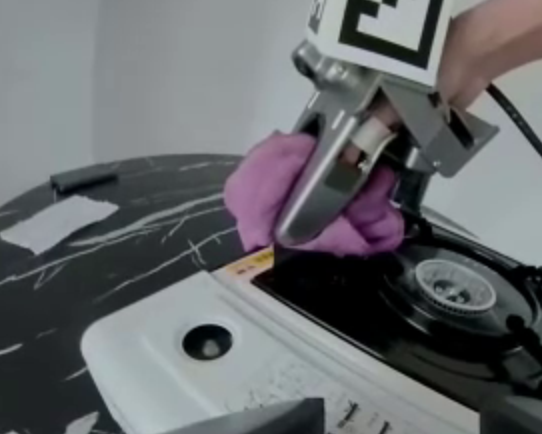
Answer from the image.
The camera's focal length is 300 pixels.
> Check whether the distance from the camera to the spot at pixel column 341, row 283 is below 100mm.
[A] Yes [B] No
B
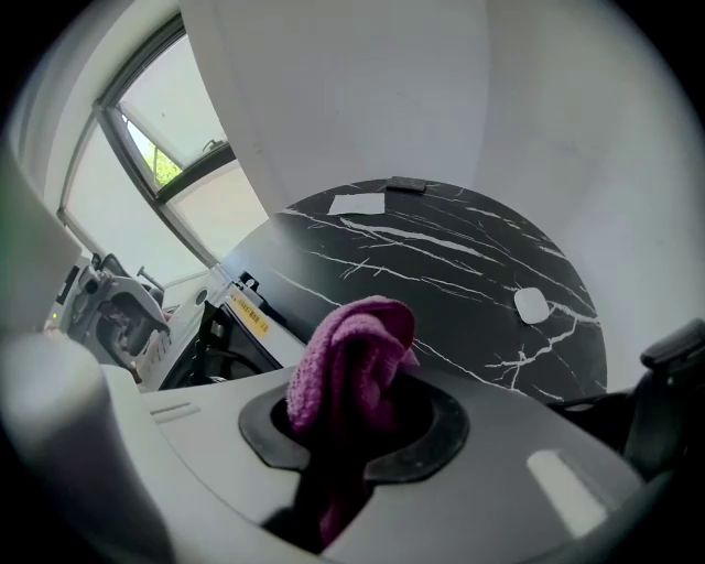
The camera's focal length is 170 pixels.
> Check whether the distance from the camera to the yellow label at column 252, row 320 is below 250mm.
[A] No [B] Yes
B
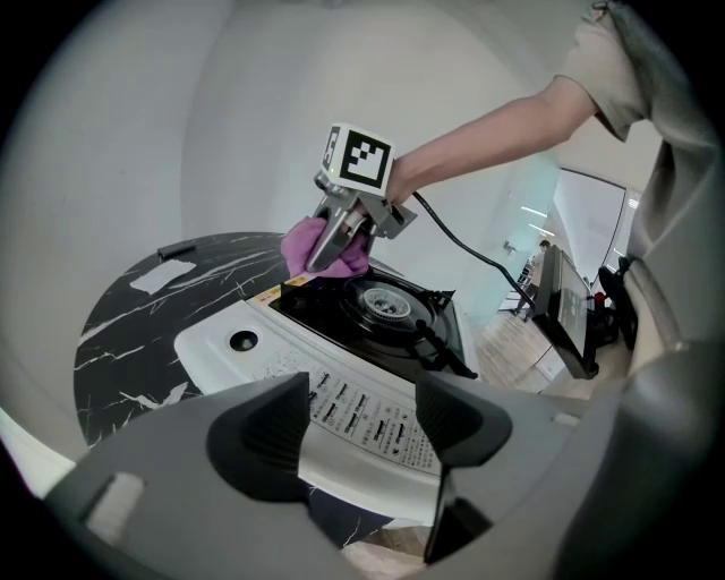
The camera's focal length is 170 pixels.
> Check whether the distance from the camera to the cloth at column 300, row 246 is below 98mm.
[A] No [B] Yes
A
